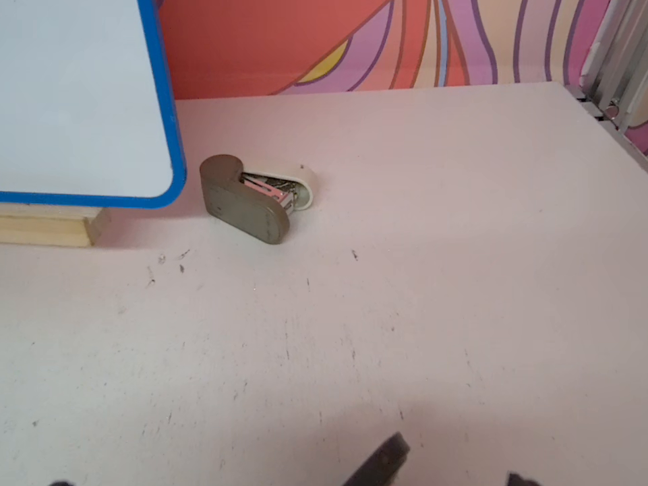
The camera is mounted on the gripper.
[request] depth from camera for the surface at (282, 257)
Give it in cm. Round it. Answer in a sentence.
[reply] From the lens, the surface at (282, 257) is about 26 cm away.
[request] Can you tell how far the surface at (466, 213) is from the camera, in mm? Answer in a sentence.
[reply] The distance from the camera to the surface at (466, 213) is 290 mm.
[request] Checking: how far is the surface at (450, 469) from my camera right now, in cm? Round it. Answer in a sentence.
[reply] The surface at (450, 469) is at a depth of 18 cm.
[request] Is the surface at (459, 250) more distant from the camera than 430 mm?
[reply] no
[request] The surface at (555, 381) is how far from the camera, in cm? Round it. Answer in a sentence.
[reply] The camera sees the surface at (555, 381) at a depth of 21 cm.
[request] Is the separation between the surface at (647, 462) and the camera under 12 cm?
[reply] no
